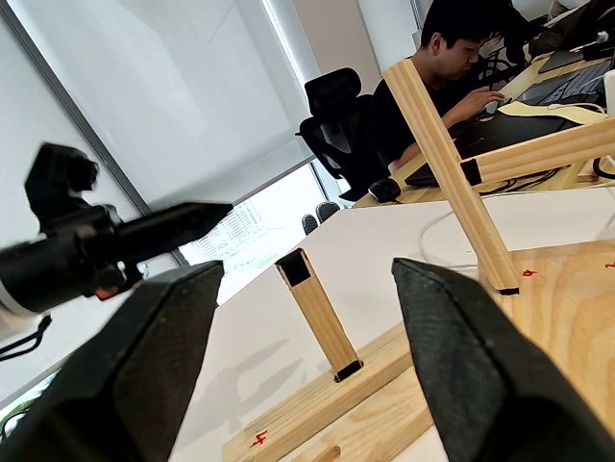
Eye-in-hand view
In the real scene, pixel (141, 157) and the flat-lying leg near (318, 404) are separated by 133 cm, point to point.
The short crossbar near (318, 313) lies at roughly 24 cm from the camera.
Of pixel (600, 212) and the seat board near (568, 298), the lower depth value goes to the seat board near (568, 298).
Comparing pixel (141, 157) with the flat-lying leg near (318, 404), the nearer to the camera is the flat-lying leg near (318, 404).
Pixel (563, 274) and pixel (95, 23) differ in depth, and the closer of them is pixel (563, 274).
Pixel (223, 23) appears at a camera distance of 142 cm.
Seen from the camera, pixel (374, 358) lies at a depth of 27 cm.
